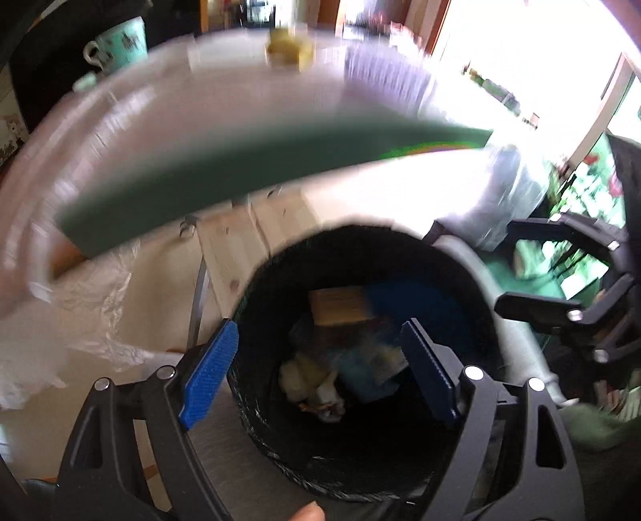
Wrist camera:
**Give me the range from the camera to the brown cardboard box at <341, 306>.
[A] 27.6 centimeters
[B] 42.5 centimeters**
A

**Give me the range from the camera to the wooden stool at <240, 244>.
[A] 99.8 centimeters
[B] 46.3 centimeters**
B

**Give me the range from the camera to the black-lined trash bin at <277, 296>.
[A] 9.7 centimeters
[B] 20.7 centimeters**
B

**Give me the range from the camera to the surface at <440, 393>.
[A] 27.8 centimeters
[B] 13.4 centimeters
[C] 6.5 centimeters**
C

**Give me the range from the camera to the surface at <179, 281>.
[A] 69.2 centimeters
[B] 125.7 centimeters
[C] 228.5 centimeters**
A

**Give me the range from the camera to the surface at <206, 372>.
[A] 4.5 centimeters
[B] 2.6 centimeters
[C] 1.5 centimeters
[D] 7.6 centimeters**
D

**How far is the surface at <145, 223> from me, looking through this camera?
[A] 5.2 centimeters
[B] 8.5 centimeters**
B

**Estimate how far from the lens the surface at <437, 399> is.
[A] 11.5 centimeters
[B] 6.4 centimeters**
B

